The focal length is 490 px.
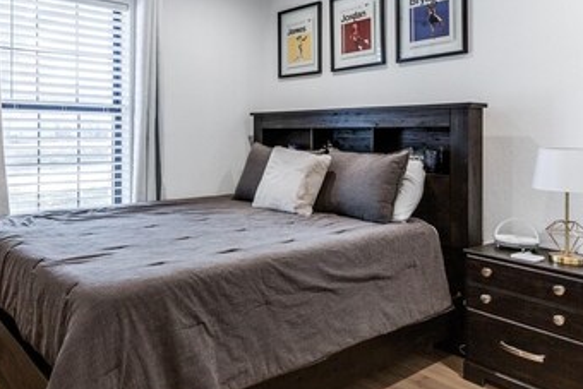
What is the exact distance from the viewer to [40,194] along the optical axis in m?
3.08

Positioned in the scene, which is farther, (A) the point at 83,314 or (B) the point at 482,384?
(B) the point at 482,384

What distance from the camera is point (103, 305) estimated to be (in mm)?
1522

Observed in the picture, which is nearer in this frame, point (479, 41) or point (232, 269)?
point (232, 269)

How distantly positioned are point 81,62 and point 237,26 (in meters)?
1.46

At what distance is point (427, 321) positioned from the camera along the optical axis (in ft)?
9.66

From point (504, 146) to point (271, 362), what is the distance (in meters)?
1.92

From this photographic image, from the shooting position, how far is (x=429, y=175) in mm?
3171

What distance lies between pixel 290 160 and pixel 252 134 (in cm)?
104

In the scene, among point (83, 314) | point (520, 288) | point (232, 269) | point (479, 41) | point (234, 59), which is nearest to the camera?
point (83, 314)

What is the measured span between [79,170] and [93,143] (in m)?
0.22

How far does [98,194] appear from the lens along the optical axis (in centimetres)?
339

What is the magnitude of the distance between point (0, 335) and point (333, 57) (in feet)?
9.60

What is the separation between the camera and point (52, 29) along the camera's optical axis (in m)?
3.00

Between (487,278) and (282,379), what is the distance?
1.23 metres

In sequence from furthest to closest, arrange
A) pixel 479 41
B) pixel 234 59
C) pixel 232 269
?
1. pixel 234 59
2. pixel 479 41
3. pixel 232 269

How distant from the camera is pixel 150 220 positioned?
2805 millimetres

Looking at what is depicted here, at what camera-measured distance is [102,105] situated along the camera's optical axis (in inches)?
131

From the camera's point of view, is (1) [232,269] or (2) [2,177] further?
(2) [2,177]

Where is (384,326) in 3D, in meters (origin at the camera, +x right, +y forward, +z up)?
(0.41, 2.55, -0.61)

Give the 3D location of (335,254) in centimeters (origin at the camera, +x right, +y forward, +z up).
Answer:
(18, 235, -26)

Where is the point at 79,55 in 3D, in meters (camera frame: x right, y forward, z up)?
(-1.48, 3.17, 0.97)

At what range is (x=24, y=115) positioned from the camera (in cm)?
295
